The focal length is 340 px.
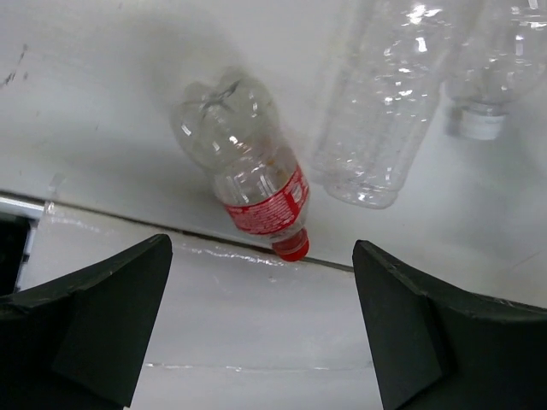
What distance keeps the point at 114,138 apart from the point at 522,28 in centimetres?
34.8

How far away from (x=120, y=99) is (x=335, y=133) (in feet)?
0.52

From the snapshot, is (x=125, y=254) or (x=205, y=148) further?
(x=205, y=148)

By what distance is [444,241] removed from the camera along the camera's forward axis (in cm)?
38.9

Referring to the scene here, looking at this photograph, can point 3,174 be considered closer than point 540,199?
Yes

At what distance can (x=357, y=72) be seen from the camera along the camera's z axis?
0.835ft

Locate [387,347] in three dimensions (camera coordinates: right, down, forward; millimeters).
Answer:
(35, 43, 104)

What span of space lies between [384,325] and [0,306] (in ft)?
0.33

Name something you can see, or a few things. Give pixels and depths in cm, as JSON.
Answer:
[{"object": "red-labelled bottle", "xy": [252, 184], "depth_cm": 21.4}]

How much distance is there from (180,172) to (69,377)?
178mm

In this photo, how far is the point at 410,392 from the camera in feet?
0.28

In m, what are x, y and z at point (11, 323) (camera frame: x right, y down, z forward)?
(-0.049, 0.021, 0.062)

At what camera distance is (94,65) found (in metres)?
0.20

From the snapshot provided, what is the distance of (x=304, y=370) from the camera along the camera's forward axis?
40.8cm

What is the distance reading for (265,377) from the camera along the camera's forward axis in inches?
15.31

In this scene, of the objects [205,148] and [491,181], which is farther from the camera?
[491,181]

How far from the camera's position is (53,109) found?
19.9cm

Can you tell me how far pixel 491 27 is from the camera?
0.28 m
